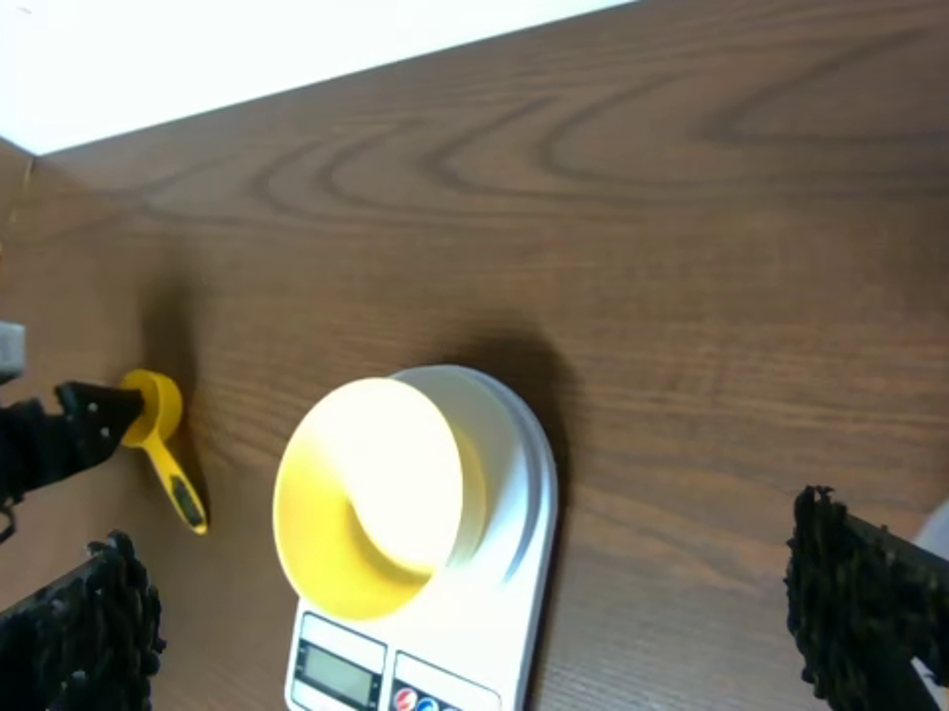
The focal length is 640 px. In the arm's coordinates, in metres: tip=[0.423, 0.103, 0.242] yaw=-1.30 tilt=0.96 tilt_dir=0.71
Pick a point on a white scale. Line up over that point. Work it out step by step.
White scale: pixel (437, 658)
Where the gripper would land: (734, 614)
Error right in the image ≈ -0.147 m
Error up in the image ≈ -0.021 m
Image right, in the arm's axes = (cos(yaw), sin(yaw)) = (cos(-1.30), sin(-1.30)) = (0.267, -0.964)
Image up, in the arm's axes = (-sin(yaw), cos(yaw)) = (0.964, 0.267)
Move = error right × image right + error up × image up = -0.147 × (0.267, -0.964) + (-0.021) × (0.964, 0.267) = (-0.059, 0.136) m
New position = tip + move = (0.423, 0.103) + (-0.059, 0.136) = (0.364, 0.239) m
Length of the move = √((-0.059)² + 0.136²) = 0.148 m
Lined up already (within 0.02 m)? 0.148 ≥ 0.02, so no
